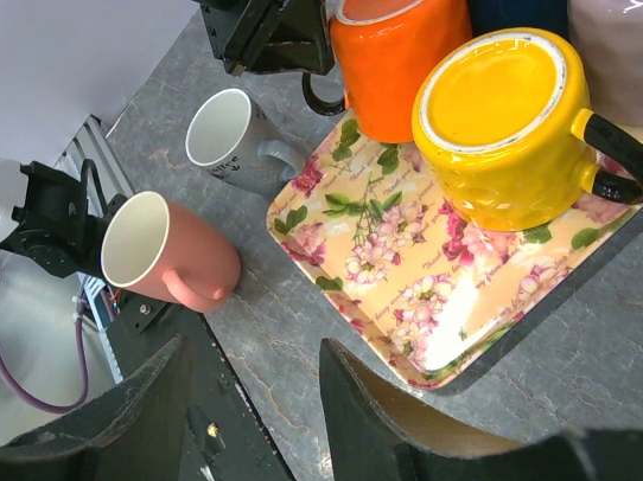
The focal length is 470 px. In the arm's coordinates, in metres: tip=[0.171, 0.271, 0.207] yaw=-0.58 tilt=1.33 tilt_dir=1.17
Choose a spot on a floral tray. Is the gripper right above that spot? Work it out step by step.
Floral tray: pixel (427, 284)
Spot straight below the gripper: (436, 411)
Error right in the picture ≈ 0.008 m
Error up in the picture ≈ 0.083 m
Picture right, in the arm's axes = (cos(yaw), sin(yaw)) = (cos(-0.58), sin(-0.58)) = (0.836, -0.548)
Picture up, in the arm's axes = (-sin(yaw), cos(yaw)) = (0.548, 0.836)
Move = error right × picture right + error up × picture up = 0.008 × (0.836, -0.548) + 0.083 × (0.548, 0.836) = (0.052, 0.065) m
New position = tip + move = (0.171, 0.271) + (0.052, 0.065) = (0.223, 0.336) m
Distance to move = √(0.052² + 0.065²) = 0.083 m
Lined up (within 0.02 m)? 0.083 ≥ 0.02, so no
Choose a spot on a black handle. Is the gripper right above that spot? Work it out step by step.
Black handle: pixel (319, 107)
Spot straight below the gripper: (436, 411)
Error right in the picture ≈ -0.039 m
Error up in the picture ≈ 0.231 m
Picture right, in the arm's axes = (cos(yaw), sin(yaw)) = (cos(-0.58), sin(-0.58)) = (0.836, -0.548)
Picture up, in the arm's axes = (-sin(yaw), cos(yaw)) = (0.548, 0.836)
Move = error right × picture right + error up × picture up = -0.039 × (0.836, -0.548) + 0.231 × (0.548, 0.836) = (0.094, 0.214) m
New position = tip + move = (0.171, 0.271) + (0.094, 0.214) = (0.265, 0.485) m
Distance to move = √(0.094² + 0.214²) = 0.234 m
Lined up (within 0.02 m)? 0.234 ≥ 0.02, so no
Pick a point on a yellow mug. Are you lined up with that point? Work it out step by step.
Yellow mug: pixel (504, 123)
Spot straight below the gripper: (436, 411)
Error right in the picture ≈ 0.080 m
Error up in the picture ≈ 0.122 m
Picture right, in the arm's axes = (cos(yaw), sin(yaw)) = (cos(-0.58), sin(-0.58)) = (0.836, -0.548)
Picture up, in the arm's axes = (-sin(yaw), cos(yaw)) = (0.548, 0.836)
Move = error right × picture right + error up × picture up = 0.080 × (0.836, -0.548) + 0.122 × (0.548, 0.836) = (0.134, 0.058) m
New position = tip + move = (0.171, 0.271) + (0.134, 0.058) = (0.305, 0.329) m
Distance to move = √(0.134² + 0.058²) = 0.146 m
Lined up (within 0.02 m)? 0.146 ≥ 0.02, so no
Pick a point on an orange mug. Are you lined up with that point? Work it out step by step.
Orange mug: pixel (388, 42)
Spot straight below the gripper: (436, 411)
Error right in the picture ≈ 0.035 m, after correcting for the viewing angle (in raw pixels, the point is left of the landing spot)
Error up in the picture ≈ 0.198 m
Picture right, in the arm's axes = (cos(yaw), sin(yaw)) = (cos(-0.58), sin(-0.58)) = (0.836, -0.548)
Picture up, in the arm's axes = (-sin(yaw), cos(yaw)) = (0.548, 0.836)
Move = error right × picture right + error up × picture up = 0.035 × (0.836, -0.548) + 0.198 × (0.548, 0.836) = (0.138, 0.146) m
New position = tip + move = (0.171, 0.271) + (0.138, 0.146) = (0.309, 0.417) m
Distance to move = √(0.138² + 0.146²) = 0.201 m
Lined up (within 0.02 m)? 0.201 ≥ 0.02, so no
